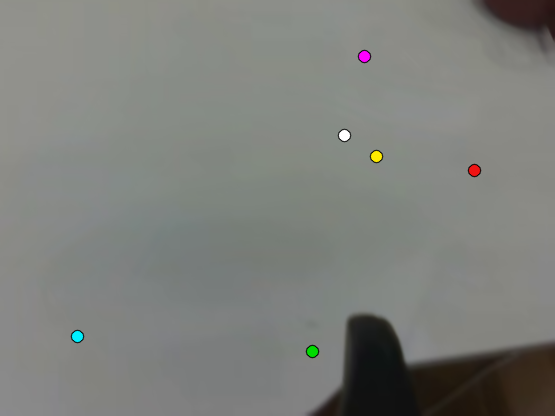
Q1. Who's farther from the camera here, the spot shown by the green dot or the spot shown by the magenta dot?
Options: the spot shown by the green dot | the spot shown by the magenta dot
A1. the spot shown by the magenta dot

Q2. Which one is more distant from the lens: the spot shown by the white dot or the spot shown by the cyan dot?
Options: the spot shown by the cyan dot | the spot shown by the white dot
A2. the spot shown by the white dot

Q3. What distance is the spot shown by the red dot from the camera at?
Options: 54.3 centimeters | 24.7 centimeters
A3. 54.3 centimeters

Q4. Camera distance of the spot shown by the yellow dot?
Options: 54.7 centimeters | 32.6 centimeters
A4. 54.7 centimeters

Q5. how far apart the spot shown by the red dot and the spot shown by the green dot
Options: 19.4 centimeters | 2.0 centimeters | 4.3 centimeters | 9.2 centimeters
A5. 19.4 centimeters

